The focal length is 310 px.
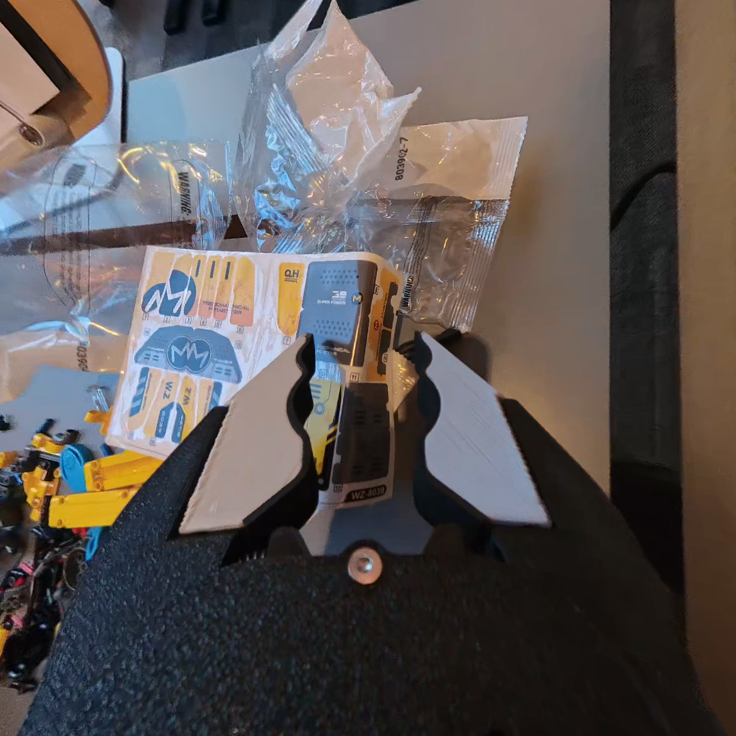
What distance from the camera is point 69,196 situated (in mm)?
309

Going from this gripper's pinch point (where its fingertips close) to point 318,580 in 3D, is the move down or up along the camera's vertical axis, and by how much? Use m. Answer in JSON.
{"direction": "down", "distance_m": 0.048}

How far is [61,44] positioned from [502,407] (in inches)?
13.36

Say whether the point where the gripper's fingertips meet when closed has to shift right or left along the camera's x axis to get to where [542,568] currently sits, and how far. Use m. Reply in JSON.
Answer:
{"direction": "right", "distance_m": 0.032}

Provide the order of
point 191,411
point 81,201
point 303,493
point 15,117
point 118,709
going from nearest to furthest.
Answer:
1. point 118,709
2. point 303,493
3. point 191,411
4. point 15,117
5. point 81,201

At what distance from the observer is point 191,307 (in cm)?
18.7

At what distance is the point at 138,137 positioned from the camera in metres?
0.296

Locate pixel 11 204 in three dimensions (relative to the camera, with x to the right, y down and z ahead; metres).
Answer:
(-0.382, -0.175, 0.331)

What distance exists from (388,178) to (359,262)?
5.8cm

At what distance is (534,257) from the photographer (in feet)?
0.608

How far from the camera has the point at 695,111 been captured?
0.116 metres

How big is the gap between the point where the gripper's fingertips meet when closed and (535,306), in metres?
0.106

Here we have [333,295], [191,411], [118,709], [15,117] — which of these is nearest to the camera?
[118,709]

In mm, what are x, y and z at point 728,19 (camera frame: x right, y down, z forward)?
(122, -118, 104)

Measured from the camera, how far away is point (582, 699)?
0.127 feet

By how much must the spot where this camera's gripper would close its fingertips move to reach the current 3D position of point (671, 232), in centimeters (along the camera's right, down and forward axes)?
(70.2, -30.0, 56.1)

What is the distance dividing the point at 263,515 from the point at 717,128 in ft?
0.609

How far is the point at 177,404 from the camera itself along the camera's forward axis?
0.600ft

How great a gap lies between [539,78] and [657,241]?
79.4 centimetres

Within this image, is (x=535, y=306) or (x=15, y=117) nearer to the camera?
(x=535, y=306)

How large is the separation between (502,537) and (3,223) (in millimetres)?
534

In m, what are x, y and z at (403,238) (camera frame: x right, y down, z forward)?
(0.022, -0.078, 0.186)

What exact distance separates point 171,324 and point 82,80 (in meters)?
0.185

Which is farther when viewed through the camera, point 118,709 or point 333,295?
point 333,295

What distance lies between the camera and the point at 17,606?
255 millimetres

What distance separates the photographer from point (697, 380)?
0.107m
